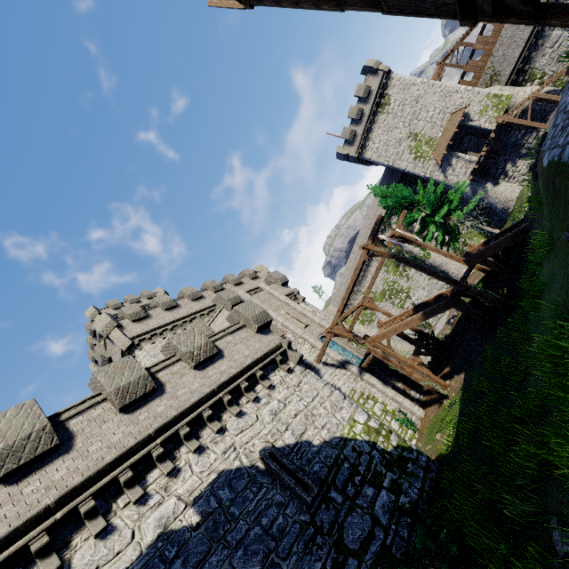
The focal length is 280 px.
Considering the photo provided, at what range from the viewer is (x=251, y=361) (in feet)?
42.9

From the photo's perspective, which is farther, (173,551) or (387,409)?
(387,409)

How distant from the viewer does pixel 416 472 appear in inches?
436

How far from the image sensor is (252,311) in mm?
15508

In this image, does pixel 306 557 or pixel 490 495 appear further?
pixel 306 557

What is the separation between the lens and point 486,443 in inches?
323

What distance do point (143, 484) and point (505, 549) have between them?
898 cm

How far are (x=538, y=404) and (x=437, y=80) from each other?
1658 inches

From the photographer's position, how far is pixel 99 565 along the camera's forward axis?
6812 millimetres

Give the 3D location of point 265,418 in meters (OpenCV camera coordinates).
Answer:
(-0.77, 5.36, 11.39)

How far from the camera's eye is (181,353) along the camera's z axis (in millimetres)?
12047

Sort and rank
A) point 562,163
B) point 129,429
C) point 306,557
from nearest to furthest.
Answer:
point 562,163, point 306,557, point 129,429

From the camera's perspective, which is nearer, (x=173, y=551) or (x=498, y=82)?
(x=173, y=551)

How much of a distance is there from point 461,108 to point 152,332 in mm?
39373

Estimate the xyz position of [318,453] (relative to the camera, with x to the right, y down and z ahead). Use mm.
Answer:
(1285, 6358, 10680)

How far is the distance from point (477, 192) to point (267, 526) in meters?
37.7

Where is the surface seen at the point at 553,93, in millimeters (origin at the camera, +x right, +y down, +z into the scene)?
(26218, -18591, 27734)

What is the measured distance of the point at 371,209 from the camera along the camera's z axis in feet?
141

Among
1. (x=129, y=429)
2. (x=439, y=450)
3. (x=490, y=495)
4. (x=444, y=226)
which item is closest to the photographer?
(x=490, y=495)

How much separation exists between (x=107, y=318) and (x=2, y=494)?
57.6 feet

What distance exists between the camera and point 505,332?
42.3 ft

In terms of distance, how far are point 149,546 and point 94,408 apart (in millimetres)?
4419

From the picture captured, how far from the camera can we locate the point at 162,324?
24719mm
